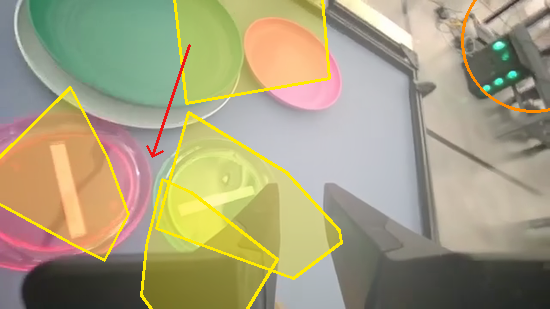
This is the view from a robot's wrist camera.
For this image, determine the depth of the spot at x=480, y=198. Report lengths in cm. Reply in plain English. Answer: Roughly 230 cm.
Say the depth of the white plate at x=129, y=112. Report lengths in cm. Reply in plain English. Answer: About 33 cm.
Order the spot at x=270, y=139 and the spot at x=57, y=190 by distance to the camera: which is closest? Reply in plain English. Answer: The spot at x=57, y=190 is the nearer one.
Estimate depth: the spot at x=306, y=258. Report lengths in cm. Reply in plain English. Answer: The depth is 37 cm.
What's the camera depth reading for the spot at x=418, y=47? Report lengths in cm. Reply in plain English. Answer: The depth is 301 cm.
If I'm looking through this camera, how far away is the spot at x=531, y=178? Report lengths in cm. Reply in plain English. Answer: I'd estimate 291 cm.
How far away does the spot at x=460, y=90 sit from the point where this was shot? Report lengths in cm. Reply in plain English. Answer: It's 304 cm away.
